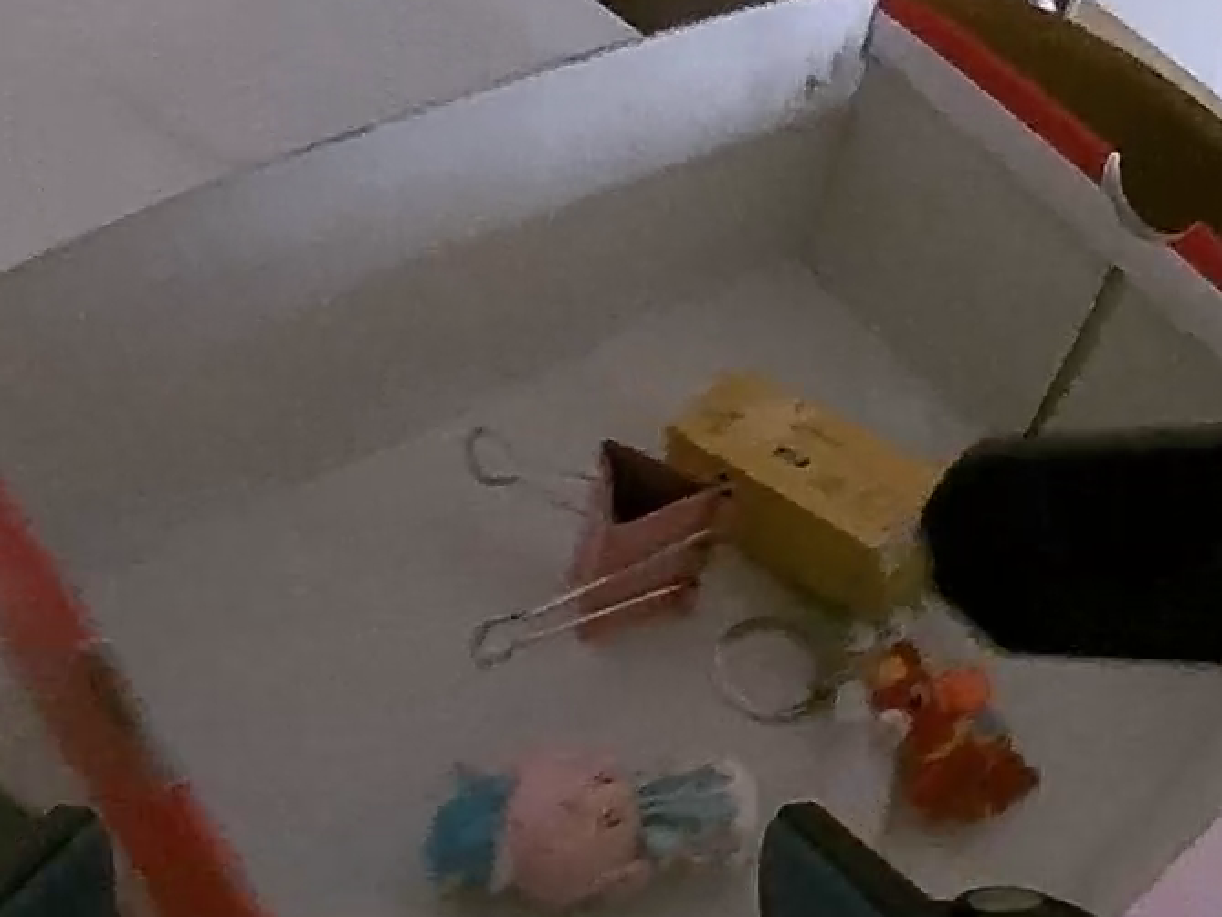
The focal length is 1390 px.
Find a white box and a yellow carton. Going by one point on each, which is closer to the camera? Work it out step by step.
White box: at (839, 183), depth ≈ 39.6 cm
Yellow carton: at (802, 484), depth ≈ 32.0 cm
Compare the depths: 32.0 < 39.6
Closer: yellow carton
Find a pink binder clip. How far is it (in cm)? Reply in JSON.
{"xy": [638, 539], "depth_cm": 31.1}
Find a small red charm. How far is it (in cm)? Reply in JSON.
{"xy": [958, 731], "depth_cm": 30.5}
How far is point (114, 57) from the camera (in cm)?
48.1
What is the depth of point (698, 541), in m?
0.324
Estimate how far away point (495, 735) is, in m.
0.323
